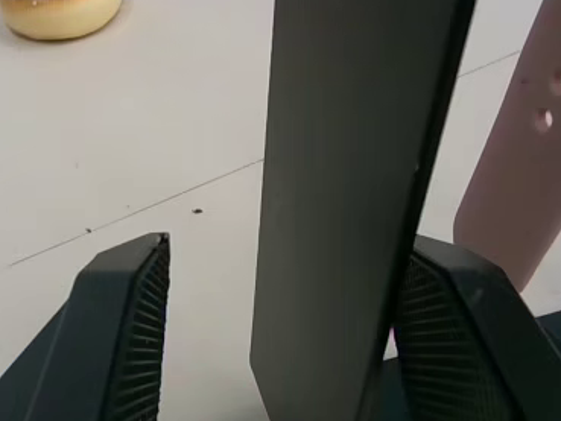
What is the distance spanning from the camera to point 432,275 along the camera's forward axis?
0.076 meters

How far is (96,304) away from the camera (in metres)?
0.070

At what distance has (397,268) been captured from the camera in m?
0.072

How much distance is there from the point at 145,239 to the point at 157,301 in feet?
0.039

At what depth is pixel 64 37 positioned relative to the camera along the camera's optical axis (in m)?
0.351

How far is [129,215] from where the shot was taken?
0.230 meters

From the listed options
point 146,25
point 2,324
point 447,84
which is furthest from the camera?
point 146,25

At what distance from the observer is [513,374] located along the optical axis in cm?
6.4

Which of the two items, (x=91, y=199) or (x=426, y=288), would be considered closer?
(x=426, y=288)

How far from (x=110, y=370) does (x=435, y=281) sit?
0.040 metres

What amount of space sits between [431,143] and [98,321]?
0.042m

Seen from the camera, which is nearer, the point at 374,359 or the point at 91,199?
the point at 374,359

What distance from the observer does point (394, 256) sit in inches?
2.80

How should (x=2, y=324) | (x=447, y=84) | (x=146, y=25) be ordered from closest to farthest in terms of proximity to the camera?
(x=447, y=84), (x=2, y=324), (x=146, y=25)

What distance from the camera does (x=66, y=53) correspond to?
34.2 centimetres

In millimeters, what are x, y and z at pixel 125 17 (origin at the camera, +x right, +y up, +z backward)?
(-102, 126, -379)

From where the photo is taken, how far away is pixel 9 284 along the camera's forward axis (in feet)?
0.661

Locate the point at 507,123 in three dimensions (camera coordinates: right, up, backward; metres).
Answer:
(0.046, 0.018, -0.125)

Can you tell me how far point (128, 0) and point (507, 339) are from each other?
0.389 m

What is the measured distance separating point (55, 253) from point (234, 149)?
9.0 centimetres

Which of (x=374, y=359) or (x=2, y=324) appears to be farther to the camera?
(x=2, y=324)

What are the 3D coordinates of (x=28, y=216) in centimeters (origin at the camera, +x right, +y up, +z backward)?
(-10.0, -0.2, -23.0)
